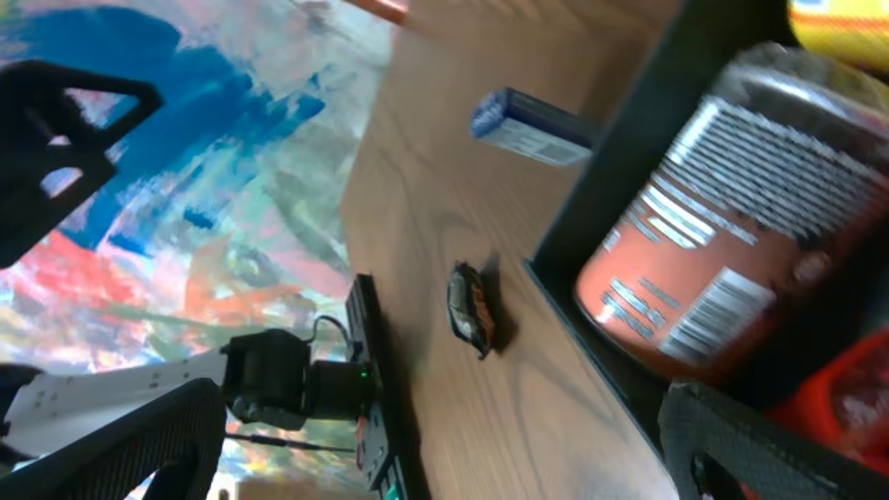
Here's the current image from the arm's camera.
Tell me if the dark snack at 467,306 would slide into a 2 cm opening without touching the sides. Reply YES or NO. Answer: NO
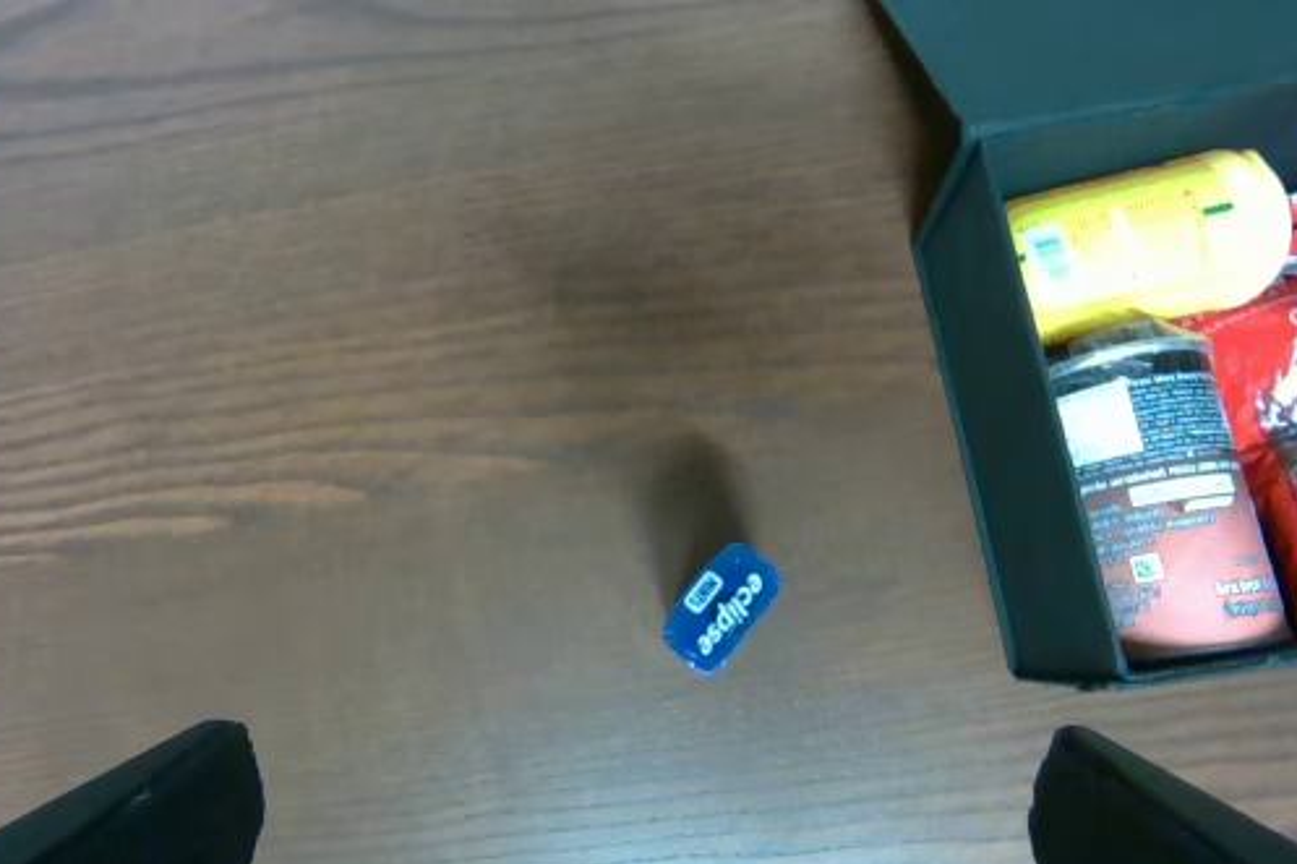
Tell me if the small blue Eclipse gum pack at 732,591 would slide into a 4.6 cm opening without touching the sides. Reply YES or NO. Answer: YES
